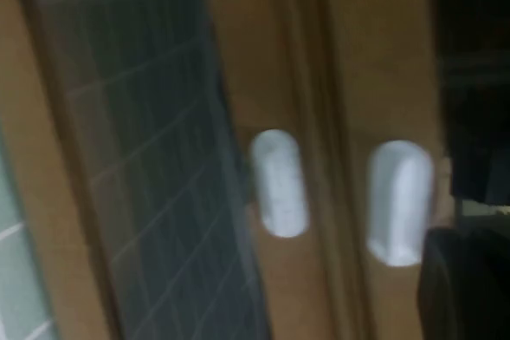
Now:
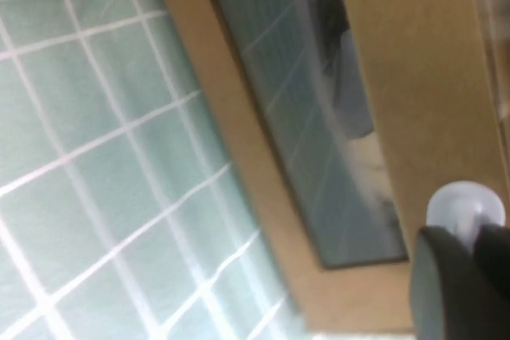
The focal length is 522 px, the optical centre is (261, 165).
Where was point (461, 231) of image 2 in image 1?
moved
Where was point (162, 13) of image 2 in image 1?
out of view
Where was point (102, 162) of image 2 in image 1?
out of view
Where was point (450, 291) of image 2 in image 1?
on the gripper
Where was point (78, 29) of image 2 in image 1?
out of view
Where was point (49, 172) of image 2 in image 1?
out of view
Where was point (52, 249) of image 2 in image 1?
out of view
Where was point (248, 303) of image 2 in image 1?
out of view
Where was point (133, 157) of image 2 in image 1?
out of view
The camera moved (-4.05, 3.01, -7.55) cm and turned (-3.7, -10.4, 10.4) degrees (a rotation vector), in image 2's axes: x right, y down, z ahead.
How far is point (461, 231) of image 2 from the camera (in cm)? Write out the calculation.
In image 1: it moved, so can't triangulate
Estimated depth ≈ 12.0 cm
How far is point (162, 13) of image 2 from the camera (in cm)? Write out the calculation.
In image 1: out of view, so can't triangulate
Estimated depth ≈ 30.8 cm
